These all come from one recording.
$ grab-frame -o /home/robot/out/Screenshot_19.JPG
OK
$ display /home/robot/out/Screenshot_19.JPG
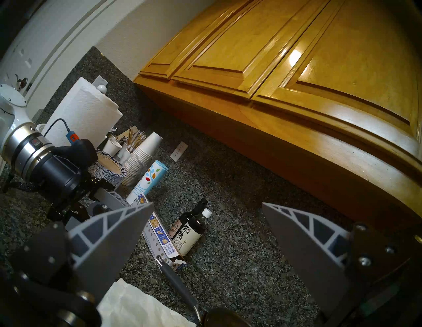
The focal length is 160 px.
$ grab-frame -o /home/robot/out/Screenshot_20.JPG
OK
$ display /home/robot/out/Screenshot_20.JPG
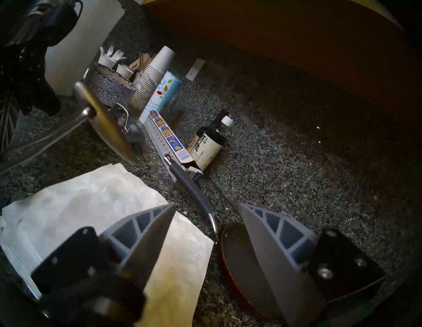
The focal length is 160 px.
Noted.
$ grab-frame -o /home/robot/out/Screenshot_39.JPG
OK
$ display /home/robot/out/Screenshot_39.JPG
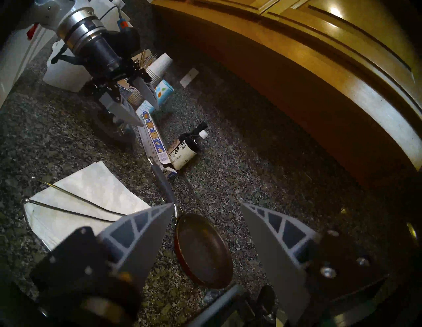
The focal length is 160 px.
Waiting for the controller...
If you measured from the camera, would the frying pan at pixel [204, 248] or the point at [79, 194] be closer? point at [79, 194]
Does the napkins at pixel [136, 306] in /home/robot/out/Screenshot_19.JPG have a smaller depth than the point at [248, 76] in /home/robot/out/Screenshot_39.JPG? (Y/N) Y
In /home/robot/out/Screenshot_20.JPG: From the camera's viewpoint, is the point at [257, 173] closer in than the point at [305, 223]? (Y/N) N
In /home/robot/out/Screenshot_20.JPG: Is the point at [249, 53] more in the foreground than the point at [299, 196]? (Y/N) N
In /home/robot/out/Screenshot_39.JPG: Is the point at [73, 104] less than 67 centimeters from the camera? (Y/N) Y
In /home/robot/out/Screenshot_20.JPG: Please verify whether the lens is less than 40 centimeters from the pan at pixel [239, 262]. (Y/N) Y
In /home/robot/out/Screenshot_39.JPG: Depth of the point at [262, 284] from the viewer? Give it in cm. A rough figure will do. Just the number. 44
